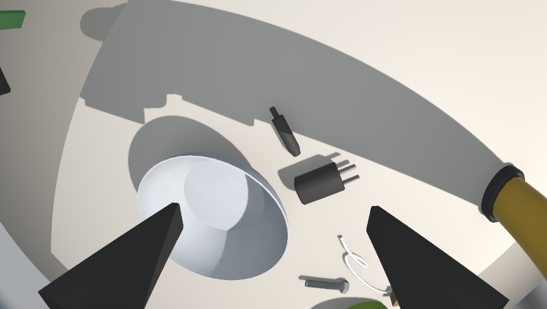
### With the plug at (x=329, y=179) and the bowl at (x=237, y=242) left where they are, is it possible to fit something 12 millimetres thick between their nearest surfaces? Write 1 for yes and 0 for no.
1

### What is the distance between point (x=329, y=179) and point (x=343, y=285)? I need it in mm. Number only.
194

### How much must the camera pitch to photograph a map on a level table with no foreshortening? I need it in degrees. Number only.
23

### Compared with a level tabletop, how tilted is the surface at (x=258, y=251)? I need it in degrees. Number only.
64

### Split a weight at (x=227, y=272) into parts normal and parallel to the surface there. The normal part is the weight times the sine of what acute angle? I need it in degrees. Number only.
12

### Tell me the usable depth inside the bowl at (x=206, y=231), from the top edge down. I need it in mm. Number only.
56

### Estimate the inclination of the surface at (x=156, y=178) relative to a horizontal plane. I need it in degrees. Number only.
68

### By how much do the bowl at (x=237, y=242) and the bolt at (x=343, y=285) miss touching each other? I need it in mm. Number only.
107

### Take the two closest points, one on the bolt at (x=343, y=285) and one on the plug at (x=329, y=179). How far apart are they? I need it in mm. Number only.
144

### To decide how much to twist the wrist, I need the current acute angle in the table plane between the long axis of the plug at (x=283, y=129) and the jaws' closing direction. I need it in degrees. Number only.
61

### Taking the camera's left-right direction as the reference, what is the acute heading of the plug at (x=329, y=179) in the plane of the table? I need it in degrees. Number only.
26

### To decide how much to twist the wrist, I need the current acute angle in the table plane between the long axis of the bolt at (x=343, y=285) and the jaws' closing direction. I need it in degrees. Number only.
11

